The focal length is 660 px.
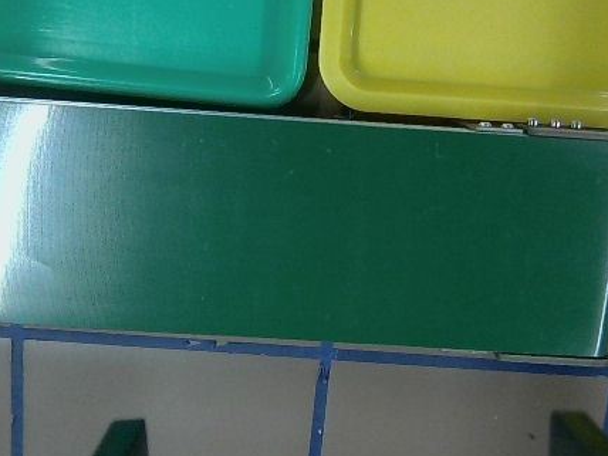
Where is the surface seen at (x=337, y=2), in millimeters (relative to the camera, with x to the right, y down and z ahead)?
(23, -153, 442)

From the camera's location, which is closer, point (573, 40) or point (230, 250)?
point (230, 250)

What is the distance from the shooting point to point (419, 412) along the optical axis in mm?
547

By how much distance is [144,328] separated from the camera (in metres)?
0.45

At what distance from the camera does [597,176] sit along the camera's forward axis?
1.426 ft

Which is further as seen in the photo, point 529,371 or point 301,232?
point 529,371

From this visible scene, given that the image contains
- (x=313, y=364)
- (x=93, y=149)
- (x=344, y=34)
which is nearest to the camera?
(x=93, y=149)

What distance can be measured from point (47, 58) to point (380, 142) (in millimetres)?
247

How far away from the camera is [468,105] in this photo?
1.509 feet

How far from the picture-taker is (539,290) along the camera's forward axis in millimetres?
453

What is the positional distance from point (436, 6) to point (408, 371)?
28.3 centimetres

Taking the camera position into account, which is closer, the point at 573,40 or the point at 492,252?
the point at 492,252

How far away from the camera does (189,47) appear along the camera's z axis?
1.543 feet

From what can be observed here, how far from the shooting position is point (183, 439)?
1.803 ft

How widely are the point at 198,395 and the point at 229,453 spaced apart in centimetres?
5.7

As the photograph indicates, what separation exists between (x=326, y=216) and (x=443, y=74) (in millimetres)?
144

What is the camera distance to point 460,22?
0.47 meters

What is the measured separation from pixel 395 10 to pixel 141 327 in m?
0.28

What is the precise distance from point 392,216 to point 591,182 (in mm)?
132

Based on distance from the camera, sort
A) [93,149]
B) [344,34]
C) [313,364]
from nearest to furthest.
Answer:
[93,149] < [344,34] < [313,364]

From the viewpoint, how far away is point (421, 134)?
42.2 centimetres

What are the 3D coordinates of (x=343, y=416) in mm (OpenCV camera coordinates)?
(32, 153, 547)

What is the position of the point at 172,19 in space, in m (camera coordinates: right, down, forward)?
(-0.094, -0.150, 0.465)
